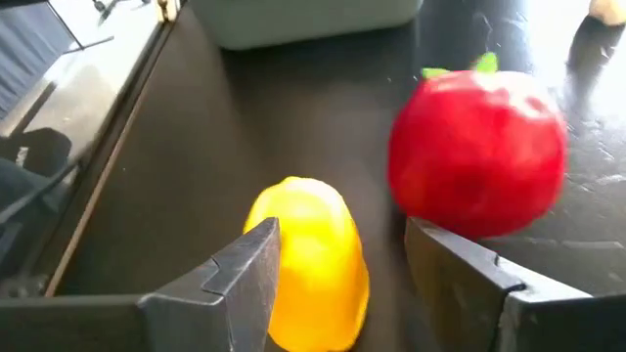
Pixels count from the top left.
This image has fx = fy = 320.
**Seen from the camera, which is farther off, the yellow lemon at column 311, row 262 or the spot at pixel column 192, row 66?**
The spot at pixel column 192, row 66.

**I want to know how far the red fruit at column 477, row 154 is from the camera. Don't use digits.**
Ten centimetres.

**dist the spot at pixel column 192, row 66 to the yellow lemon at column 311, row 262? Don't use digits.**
Twenty-three centimetres.

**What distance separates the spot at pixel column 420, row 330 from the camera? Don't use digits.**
Thirteen centimetres.

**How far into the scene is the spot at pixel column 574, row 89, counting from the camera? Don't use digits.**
Nineteen centimetres.

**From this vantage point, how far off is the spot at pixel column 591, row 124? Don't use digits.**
Seventeen centimetres.

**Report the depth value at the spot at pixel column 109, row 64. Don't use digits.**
Twenty-nine centimetres.

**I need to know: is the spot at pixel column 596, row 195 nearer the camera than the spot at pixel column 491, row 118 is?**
No.

